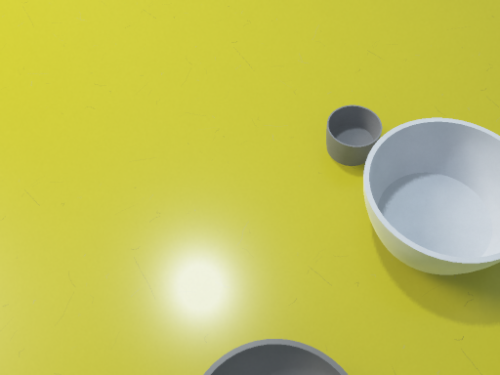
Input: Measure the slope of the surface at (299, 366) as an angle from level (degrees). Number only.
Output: 55
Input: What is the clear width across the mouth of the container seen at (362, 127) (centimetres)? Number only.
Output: 4
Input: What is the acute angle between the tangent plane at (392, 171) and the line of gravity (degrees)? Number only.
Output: 21
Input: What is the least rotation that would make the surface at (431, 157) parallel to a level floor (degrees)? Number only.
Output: 70
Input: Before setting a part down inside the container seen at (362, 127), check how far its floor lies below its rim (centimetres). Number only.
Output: 2
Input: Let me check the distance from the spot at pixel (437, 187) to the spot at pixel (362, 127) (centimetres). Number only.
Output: 7
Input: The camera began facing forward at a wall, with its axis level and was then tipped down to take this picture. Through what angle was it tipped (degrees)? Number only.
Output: 56
